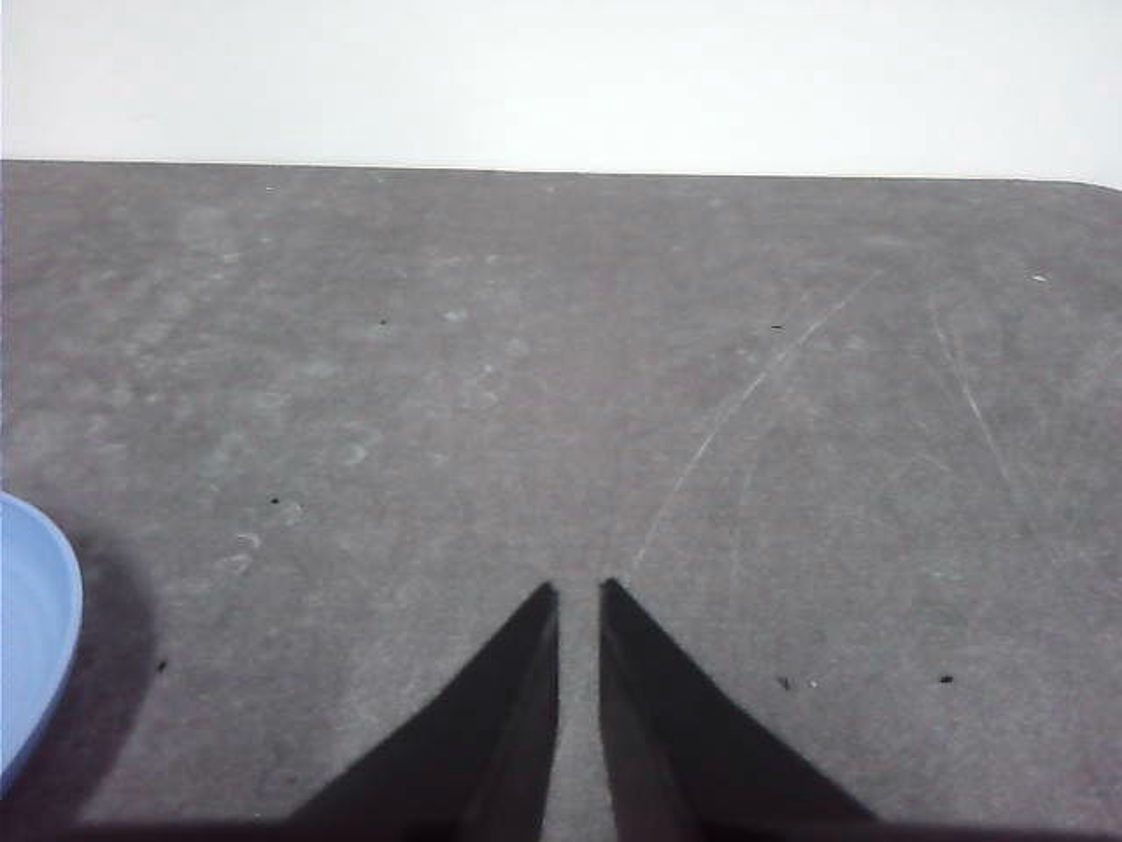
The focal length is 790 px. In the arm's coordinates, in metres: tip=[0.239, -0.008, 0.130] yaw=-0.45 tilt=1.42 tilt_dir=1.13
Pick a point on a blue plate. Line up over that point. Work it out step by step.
Blue plate: at (30, 632)
Going straight down, the gripper lands: below the picture
Gap right in the picture: about -0.174 m
Gap up in the picture: about 0.091 m
Picture right, in the arm's axes = (cos(yaw), sin(yaw)) = (cos(-0.45), sin(-0.45)) = (0.900, -0.435)
Picture up, in the arm's axes = (-sin(yaw), cos(yaw)) = (0.435, 0.900)
Move = gap right * picture right + gap up * picture up = -0.174 * (0.900, -0.435) + 0.091 * (0.435, 0.900) = (-0.117, 0.158) m
New position = tip + move = (0.239, -0.008) + (-0.117, 0.158) = (0.122, 0.150) m
Length of the move = sqrt((-0.117)^2 + 0.158^2) = 0.197 m
Lined up before moving (within 0.02 m)? 0.197 >= 0.02, so no
